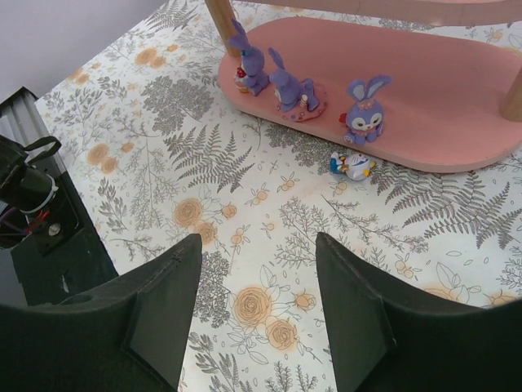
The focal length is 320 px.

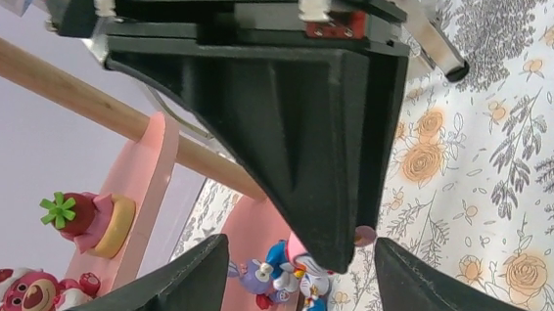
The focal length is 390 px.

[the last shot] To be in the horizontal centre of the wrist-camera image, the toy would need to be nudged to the right.
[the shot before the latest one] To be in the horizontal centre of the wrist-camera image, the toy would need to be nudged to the left.
